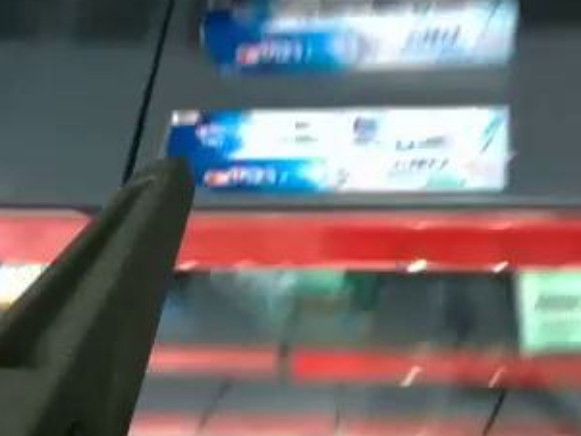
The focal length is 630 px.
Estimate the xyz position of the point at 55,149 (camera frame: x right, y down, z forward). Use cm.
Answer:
(-15.0, -4.5, 44.4)

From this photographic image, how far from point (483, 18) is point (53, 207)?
0.956ft

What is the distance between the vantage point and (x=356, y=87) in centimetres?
41.5

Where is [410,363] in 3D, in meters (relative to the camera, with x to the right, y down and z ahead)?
(0.141, 0.169, 0.720)

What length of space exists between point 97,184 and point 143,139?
0.04 meters

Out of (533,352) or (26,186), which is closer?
(26,186)

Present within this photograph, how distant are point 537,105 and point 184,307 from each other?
1.778ft

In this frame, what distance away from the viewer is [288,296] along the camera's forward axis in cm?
66.6

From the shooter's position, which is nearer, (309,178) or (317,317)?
(309,178)

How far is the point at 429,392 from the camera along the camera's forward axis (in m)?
1.02

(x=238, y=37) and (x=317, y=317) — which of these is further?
(x=317, y=317)

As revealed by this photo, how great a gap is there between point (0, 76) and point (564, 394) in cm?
91.7

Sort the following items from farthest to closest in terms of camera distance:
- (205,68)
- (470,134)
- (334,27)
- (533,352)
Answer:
(533,352)
(205,68)
(334,27)
(470,134)

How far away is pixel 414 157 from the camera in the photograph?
347mm

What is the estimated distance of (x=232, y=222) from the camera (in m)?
0.40

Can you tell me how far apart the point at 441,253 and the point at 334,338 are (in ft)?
1.28

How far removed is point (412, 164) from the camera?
1.155 feet

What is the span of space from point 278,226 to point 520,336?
416 millimetres

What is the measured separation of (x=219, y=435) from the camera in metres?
1.08

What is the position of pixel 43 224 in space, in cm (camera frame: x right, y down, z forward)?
(-15.1, 0.4, 42.9)

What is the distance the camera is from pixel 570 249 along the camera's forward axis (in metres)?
0.36

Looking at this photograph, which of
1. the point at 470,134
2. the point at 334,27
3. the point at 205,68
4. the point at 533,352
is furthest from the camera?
the point at 533,352

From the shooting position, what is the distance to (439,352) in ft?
2.34
